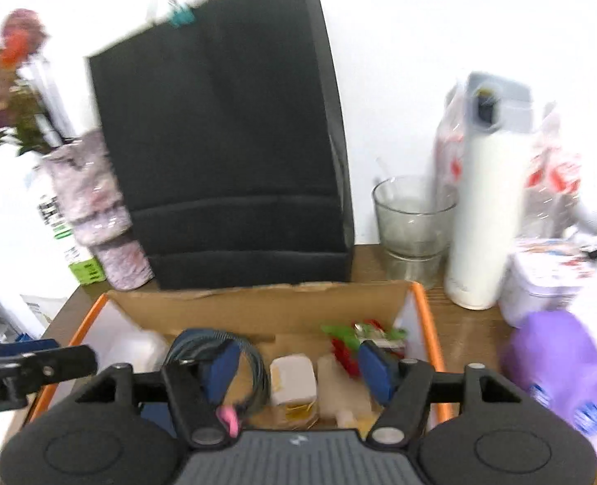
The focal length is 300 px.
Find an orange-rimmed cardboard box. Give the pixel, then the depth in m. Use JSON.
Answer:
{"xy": [426, 319], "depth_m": 0.201}

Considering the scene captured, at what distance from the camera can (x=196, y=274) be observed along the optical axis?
1.177ft

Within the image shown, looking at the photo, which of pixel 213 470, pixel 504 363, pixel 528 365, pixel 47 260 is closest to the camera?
pixel 213 470

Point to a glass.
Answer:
(412,220)

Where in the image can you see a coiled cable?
(212, 339)

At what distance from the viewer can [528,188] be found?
0.271 metres

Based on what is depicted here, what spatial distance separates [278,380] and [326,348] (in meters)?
0.069

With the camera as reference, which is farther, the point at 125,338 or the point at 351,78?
the point at 351,78

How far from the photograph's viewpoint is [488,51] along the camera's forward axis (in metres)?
0.240

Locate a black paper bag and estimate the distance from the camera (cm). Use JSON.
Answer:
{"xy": [225, 142], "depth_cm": 26.1}

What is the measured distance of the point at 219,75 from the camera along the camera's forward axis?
0.744 ft

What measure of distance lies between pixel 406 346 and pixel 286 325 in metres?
0.110

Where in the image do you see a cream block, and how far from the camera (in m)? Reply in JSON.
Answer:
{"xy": [293, 374], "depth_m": 0.215}

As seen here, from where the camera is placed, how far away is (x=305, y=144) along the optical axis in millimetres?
243

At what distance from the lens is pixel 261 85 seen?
0.734ft

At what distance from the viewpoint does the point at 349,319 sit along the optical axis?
10.23 inches

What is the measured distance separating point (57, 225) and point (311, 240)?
41.2cm

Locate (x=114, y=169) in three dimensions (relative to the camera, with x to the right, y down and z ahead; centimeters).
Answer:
(-20.7, -8.8, 29.6)

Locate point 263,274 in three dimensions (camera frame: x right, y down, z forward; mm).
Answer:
(-39, 35, 335)

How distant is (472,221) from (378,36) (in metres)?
0.214

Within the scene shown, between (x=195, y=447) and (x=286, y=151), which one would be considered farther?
(x=286, y=151)

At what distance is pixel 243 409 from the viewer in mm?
211
